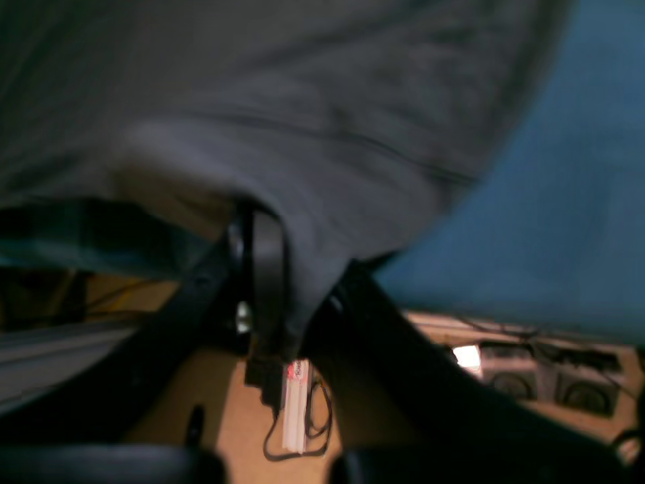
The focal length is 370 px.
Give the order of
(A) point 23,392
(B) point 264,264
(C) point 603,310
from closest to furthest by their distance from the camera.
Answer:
(B) point 264,264
(C) point 603,310
(A) point 23,392

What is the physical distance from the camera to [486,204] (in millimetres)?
198

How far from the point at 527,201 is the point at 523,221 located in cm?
1.0

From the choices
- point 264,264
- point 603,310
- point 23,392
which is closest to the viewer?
point 264,264

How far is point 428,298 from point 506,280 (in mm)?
38

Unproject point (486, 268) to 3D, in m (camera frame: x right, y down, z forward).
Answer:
(0.083, 0.014, 0.200)

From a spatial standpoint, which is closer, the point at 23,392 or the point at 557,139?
the point at 557,139

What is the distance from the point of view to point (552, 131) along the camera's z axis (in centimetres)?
19.5

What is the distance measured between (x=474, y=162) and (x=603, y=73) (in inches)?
2.93

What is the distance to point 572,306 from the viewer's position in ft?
0.614

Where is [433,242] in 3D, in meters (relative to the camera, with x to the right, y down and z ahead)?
(0.059, 0.000, 0.207)

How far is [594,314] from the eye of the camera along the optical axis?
0.184 m

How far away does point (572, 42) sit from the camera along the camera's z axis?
0.640ft

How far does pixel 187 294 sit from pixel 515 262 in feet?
0.570

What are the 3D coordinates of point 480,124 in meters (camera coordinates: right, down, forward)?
(0.074, -0.056, 0.185)

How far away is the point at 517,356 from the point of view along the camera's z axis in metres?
0.803

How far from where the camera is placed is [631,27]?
188 mm

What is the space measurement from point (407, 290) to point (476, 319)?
0.119 feet

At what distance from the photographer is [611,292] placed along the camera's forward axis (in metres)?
0.184

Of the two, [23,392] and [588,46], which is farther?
[23,392]

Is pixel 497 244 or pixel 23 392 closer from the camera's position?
pixel 497 244

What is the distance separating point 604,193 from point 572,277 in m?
0.042

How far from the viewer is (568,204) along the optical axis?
19.1 cm
